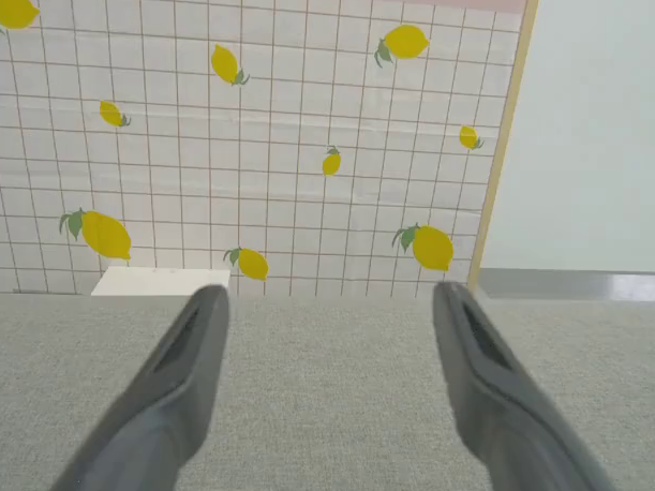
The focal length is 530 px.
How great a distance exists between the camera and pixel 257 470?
273 millimetres

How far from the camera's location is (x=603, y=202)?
1188 mm

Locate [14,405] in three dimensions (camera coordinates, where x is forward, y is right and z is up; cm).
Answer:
(30.5, -18.9, -9.7)

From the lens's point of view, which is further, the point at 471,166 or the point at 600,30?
the point at 600,30

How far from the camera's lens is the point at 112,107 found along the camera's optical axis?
836 mm

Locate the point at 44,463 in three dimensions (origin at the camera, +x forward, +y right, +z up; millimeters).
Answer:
(267, -150, -116)

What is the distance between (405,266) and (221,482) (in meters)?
0.777

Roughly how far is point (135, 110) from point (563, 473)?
880 mm

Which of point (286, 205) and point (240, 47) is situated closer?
point (240, 47)

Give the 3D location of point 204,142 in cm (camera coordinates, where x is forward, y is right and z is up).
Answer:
(87.5, -20.6, 17.3)

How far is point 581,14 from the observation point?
1.020 metres

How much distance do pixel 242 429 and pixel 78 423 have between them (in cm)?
9.5

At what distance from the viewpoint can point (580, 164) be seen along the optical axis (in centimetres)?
114.5

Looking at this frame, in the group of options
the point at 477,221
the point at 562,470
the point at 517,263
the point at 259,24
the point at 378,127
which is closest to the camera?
the point at 562,470

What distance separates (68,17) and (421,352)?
733mm

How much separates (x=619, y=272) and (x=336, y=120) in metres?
0.834

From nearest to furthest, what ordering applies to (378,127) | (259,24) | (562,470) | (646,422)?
(562,470) → (646,422) → (259,24) → (378,127)

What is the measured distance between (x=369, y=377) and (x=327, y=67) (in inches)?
24.51

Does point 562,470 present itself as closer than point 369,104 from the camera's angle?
Yes

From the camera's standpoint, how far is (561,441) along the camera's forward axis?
0.076m

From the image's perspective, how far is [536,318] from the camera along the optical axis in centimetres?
45.6

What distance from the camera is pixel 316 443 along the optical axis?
11.53 inches

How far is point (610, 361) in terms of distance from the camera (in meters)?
0.394
